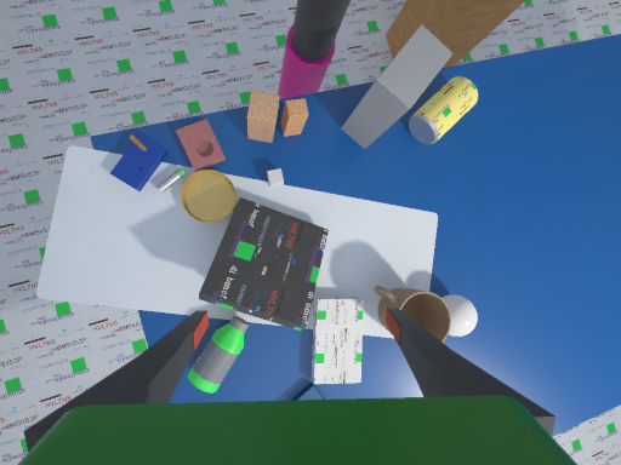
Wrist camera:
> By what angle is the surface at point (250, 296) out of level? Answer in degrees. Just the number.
24
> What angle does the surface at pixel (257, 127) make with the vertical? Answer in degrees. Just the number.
0
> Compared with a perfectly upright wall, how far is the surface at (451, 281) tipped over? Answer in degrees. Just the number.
90
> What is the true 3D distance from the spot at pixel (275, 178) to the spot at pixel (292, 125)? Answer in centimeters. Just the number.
9
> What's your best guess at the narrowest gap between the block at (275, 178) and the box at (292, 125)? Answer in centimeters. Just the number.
6
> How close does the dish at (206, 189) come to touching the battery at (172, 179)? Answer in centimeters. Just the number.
1
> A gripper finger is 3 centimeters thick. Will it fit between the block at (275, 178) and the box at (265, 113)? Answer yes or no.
Yes
